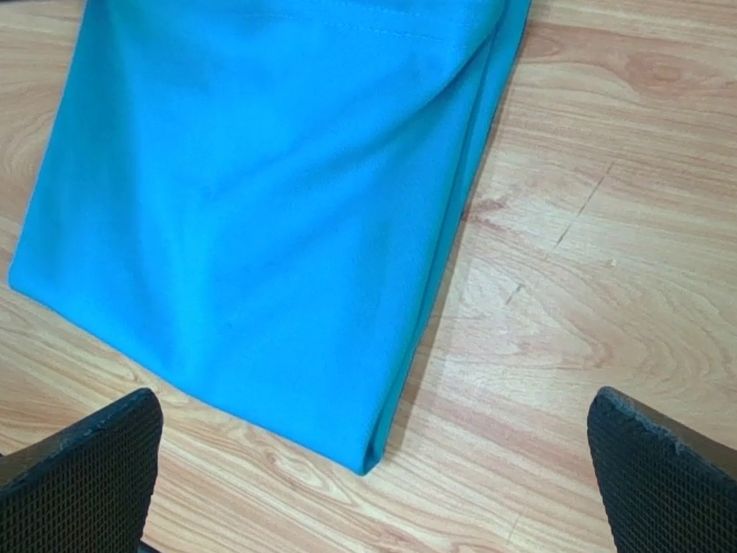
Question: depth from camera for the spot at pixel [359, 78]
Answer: 27.9 cm

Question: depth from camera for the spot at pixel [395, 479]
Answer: 28.8 cm

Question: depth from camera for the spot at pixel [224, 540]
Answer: 33.2 cm

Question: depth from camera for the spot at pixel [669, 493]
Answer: 10.7 cm

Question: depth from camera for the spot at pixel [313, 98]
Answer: 28.9 cm

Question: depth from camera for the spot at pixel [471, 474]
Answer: 27.2 cm

